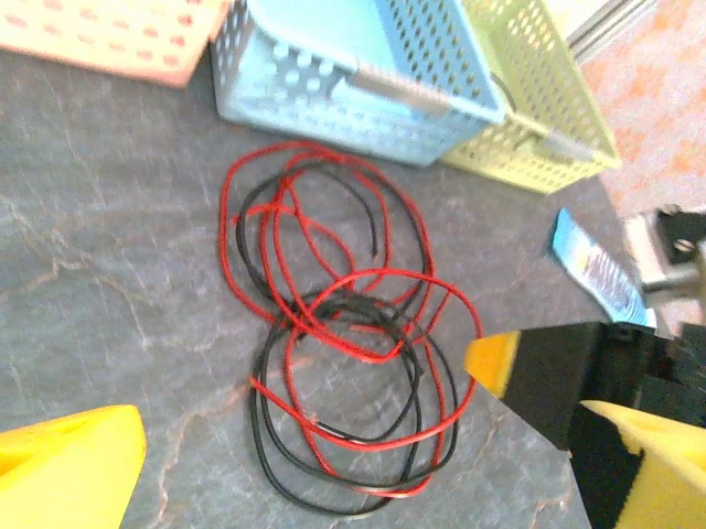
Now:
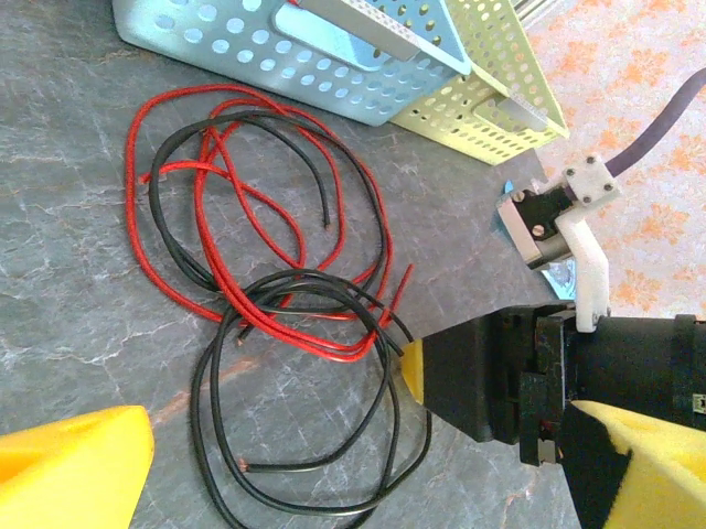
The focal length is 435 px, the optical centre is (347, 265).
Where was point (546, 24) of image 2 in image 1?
[613, 51]
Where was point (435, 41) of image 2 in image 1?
[474, 92]
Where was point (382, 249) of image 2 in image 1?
[423, 274]
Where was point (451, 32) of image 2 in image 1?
[488, 84]
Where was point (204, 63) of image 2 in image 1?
[280, 129]
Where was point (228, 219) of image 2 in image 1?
[294, 248]
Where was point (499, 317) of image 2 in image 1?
moved
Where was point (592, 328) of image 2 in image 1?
moved
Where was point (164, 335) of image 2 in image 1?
[243, 334]
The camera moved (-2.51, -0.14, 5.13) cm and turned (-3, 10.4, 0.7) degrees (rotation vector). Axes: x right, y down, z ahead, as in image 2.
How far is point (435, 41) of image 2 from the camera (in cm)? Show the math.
Match in image 1: (474, 92)
Lens distortion: small
Corrected for the turn = (474, 92) rotated by (3, -10.4, -0.7) degrees = (391, 71)
Parallax in x = 391 - 435 = -44 px
Pixels from centre = 391 - 347 = 44 px
Depth = (focal length · move right - pixels from centre · move ahead) / parallax = (435 · (-2.51) - 44 · 5.13) / (-44) = (-1091.85 - 225.72) / (-44) = -1317.57 / (-44) = 29.9 cm
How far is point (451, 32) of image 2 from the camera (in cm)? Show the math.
Match in image 1: (488, 84)
Lens distortion: small
Corrected for the turn = (488, 84) rotated by (3, -10.4, -0.7) degrees = (405, 63)
Parallax in x = 405 - 451 = -46 px
Pixels from centre = 405 - 347 = 58 px
Depth = (focal length · move right - pixels from centre · move ahead) / parallax = (435 · (-2.51) - 58 · 5.13) / (-46) = (-1091.85 - 297.54) / (-46) = -1389.39 / (-46) = 30.2 cm
